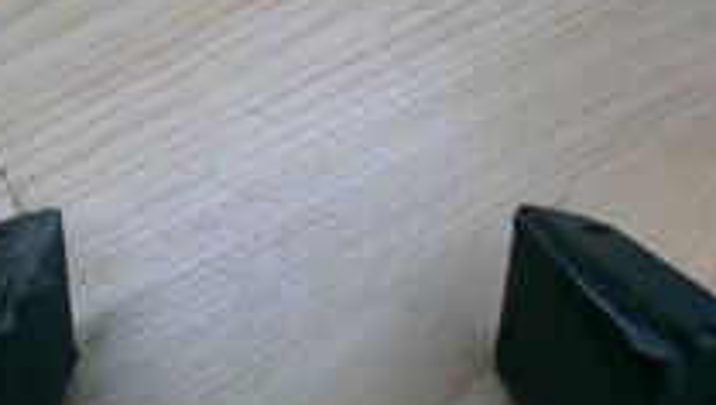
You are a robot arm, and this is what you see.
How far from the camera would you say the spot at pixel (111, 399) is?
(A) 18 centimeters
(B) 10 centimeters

B

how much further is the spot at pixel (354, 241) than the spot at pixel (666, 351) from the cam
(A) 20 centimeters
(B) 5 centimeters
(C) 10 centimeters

B

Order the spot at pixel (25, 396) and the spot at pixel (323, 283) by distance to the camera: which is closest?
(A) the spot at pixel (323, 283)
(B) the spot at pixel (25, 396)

B

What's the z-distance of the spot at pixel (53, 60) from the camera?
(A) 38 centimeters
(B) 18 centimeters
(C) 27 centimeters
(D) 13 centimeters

D

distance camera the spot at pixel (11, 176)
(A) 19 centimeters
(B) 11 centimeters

B

